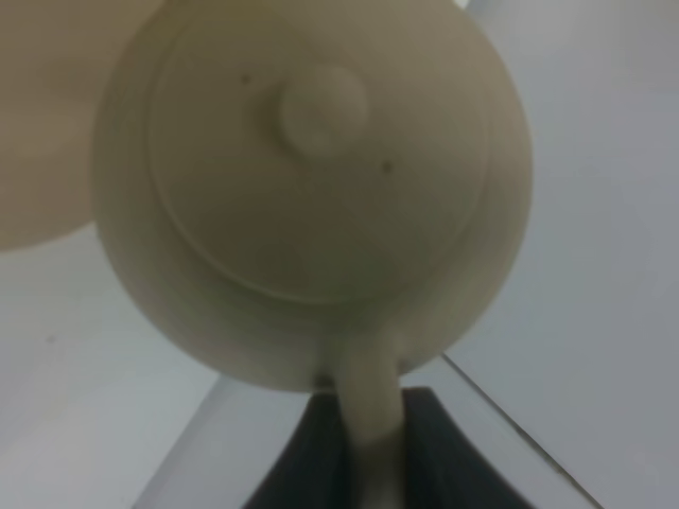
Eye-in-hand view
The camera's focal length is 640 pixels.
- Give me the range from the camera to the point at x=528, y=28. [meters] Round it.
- 0.43 meters.
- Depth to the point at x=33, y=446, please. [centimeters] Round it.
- 39 centimeters.
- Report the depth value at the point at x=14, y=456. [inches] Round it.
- 15 inches.
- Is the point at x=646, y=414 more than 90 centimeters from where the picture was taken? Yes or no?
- No.
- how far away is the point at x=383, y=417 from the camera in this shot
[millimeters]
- 103 millimeters.
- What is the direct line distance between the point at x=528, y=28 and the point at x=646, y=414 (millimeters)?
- 268 millimeters.
